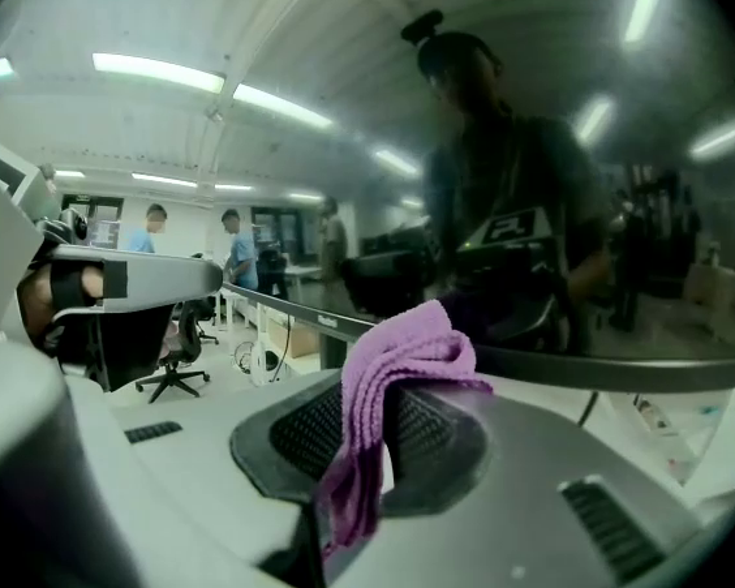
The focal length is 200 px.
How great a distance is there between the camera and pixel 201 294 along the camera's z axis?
0.377 feet

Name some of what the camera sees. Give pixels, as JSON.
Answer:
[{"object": "purple cloth", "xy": [390, 368]}]

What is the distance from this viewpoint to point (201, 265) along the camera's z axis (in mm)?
112

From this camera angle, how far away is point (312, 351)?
3.265 feet

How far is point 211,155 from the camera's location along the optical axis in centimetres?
227.4

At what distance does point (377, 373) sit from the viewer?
0.085 metres
